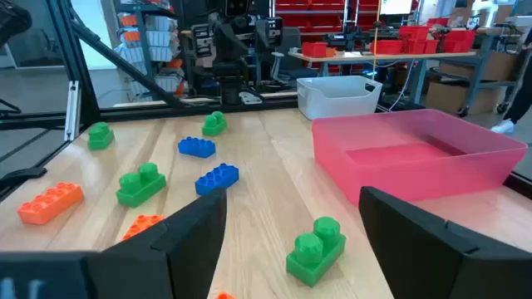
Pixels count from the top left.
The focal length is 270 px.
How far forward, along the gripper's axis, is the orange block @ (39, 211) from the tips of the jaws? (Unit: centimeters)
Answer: 17.6
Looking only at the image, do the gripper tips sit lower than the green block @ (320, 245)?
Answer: no
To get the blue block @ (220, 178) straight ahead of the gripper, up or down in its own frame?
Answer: down
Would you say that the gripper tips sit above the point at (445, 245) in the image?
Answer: yes
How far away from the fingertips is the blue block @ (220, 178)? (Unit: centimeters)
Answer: 28.1
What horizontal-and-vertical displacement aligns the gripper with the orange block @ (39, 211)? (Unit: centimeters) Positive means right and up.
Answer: -28.1, -12.3
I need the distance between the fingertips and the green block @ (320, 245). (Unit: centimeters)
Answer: 15.0
